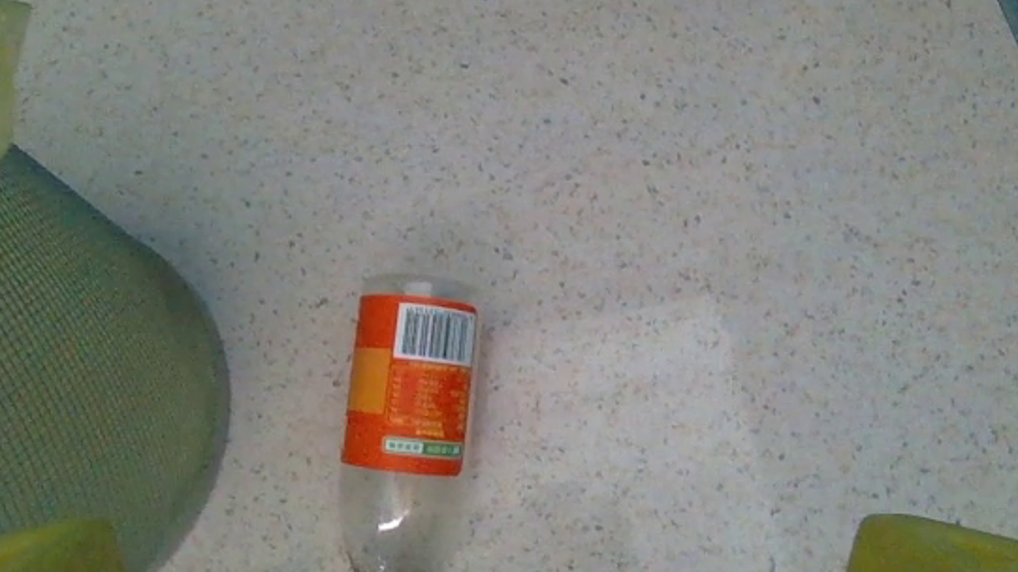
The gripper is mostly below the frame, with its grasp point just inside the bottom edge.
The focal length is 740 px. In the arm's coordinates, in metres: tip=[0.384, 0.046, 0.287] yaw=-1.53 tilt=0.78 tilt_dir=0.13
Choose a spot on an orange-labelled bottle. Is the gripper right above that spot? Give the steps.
Orange-labelled bottle: pixel (413, 386)
Where the gripper would land: (530, 528)
Gap right in the picture ≈ -0.048 m
Gap up in the picture ≈ 0.058 m
Picture right, in the arm's axes = (cos(yaw), sin(yaw)) = (cos(-1.53), sin(-1.53)) = (0.041, -0.999)
Picture up, in the arm's axes = (-sin(yaw), cos(yaw)) = (0.999, 0.041)
Move = gap right × picture right + gap up × picture up = -0.048 × (0.041, -0.999) + 0.058 × (0.999, 0.041) = (0.056, 0.050) m
Target = tip + move = (0.384, 0.046) + (0.056, 0.050) = (0.440, 0.096) m
Length of the move = √(0.056² + 0.050²) = 0.075 m
Lined up (within 0.02 m)? 0.075 ≥ 0.02, so no
